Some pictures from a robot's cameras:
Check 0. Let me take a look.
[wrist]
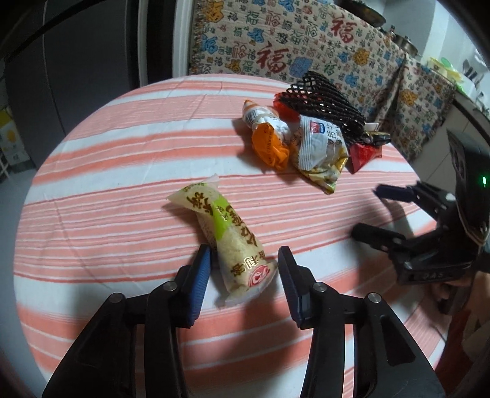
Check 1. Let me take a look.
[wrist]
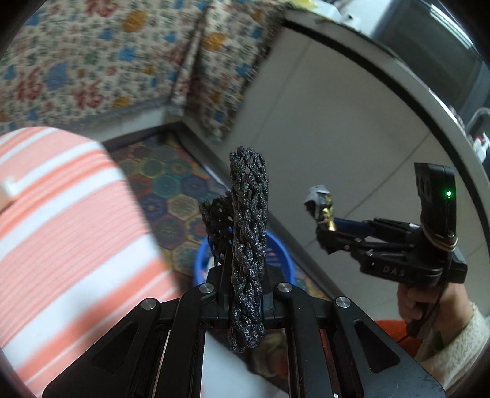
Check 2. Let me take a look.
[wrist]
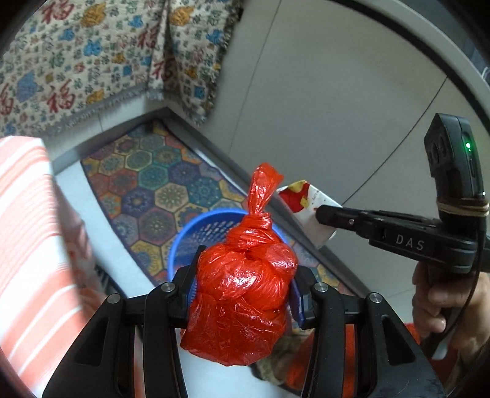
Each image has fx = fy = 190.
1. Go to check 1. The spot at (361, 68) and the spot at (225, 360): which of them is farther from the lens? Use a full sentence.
When the spot at (361, 68) and the spot at (225, 360) are compared by camera distance, the farther is the spot at (225, 360).
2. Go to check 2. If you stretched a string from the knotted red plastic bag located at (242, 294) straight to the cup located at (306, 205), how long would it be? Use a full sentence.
The vector from the knotted red plastic bag located at (242, 294) to the cup located at (306, 205) has a length of 12.6 cm.
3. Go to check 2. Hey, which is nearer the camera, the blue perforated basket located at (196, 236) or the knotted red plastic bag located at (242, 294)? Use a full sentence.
Comparing how far the blue perforated basket located at (196, 236) and the knotted red plastic bag located at (242, 294) are from the camera, the nearer is the knotted red plastic bag.
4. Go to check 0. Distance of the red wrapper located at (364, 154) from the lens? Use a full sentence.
The red wrapper located at (364, 154) appears at a camera distance of 19.8 cm.
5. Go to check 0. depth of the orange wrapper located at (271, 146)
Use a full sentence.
The camera sees the orange wrapper located at (271, 146) at a depth of 15.7 cm.
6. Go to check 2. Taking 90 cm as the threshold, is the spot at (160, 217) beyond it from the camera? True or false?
false
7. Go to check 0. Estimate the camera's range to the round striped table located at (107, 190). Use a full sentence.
The round striped table located at (107, 190) appears at a camera distance of 13.3 cm.
